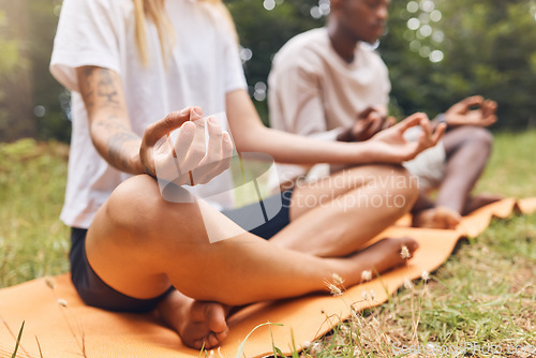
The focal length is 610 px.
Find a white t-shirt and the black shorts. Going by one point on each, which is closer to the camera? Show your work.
White t-shirt: pixel (322, 89), depth ≈ 185.1 cm
Black shorts: pixel (139, 306), depth ≈ 110.7 cm
Comparison: 110.7 < 185.1
Closer to the camera: black shorts
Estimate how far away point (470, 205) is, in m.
1.764
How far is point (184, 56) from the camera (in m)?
1.223
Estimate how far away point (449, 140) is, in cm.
183.9
